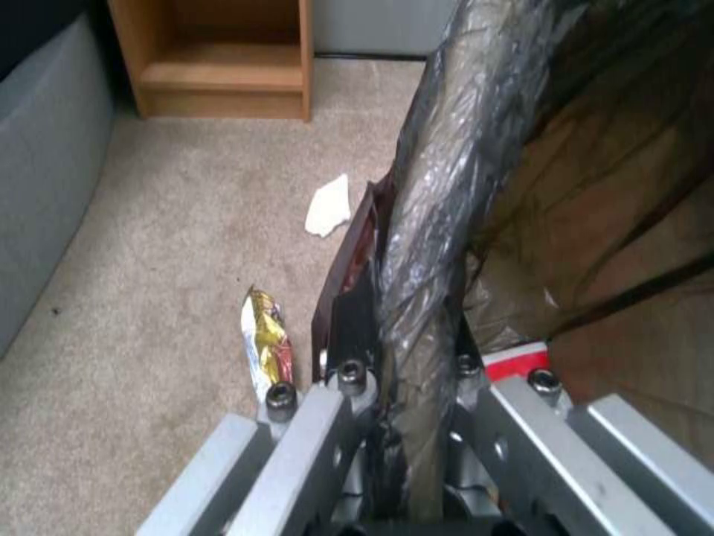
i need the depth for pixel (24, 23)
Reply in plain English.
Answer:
From the lens, pixel (24, 23) is about 54.2 cm away.
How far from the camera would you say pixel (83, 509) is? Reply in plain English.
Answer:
The scene depth at pixel (83, 509) is 39.3 cm.
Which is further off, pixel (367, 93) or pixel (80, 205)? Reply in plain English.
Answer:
Measured from the camera, the farther of pixel (367, 93) and pixel (80, 205) is pixel (367, 93).
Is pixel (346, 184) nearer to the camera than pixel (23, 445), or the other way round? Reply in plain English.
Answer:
Of pixel (23, 445) and pixel (346, 184), the shallower in depth is pixel (23, 445).
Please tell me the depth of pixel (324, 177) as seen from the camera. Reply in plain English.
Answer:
Pixel (324, 177) lies at roughly 76.3 cm from the camera.
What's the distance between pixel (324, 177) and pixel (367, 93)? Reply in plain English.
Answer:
Pixel (324, 177) and pixel (367, 93) are 34.4 cm apart.
